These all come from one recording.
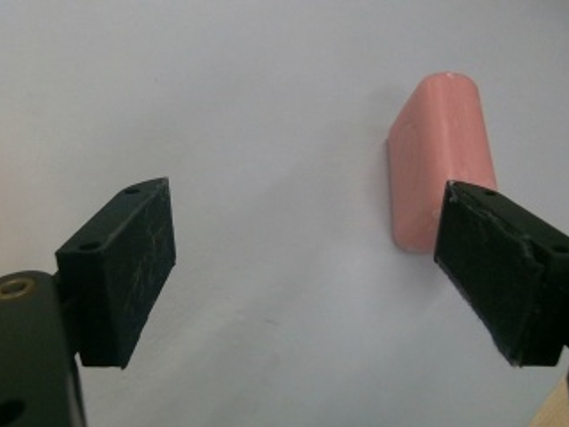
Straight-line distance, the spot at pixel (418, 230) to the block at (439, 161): 33 mm.
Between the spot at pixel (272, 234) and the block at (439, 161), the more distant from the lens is the spot at pixel (272, 234).
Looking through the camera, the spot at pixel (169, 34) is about 246 mm away.
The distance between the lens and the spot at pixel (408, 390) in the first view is 174 mm.
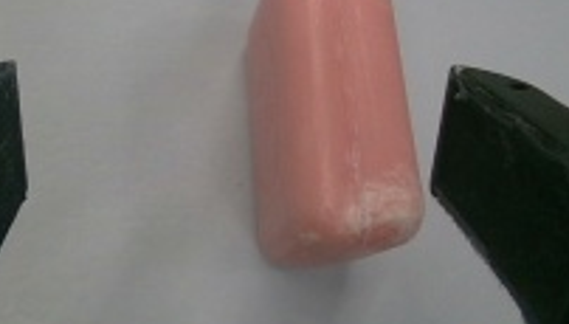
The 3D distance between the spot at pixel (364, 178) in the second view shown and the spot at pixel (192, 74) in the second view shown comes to 79 mm.
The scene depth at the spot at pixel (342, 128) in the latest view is 141 mm.
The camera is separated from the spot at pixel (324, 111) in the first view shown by 234 mm.
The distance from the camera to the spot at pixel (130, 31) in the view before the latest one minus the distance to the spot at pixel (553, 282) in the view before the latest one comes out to 172 mm.
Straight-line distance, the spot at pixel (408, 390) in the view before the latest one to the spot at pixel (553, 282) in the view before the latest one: 123 mm.
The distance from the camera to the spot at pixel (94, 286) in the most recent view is 169 mm.
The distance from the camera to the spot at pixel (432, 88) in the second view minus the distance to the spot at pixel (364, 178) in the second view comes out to 73 mm.
